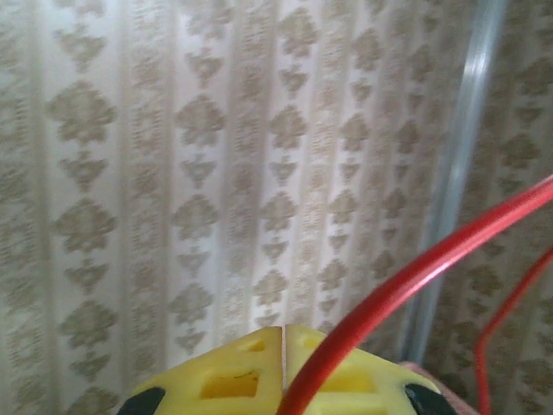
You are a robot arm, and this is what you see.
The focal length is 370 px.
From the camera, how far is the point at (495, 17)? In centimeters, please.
70.8 centimeters
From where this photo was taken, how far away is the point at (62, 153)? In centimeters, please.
41.3 centimeters
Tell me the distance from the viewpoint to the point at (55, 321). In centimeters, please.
45.7 centimeters
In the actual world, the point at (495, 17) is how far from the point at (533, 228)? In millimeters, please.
413 millimeters
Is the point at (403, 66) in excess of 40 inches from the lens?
nope
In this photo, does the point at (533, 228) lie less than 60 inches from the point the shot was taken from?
yep
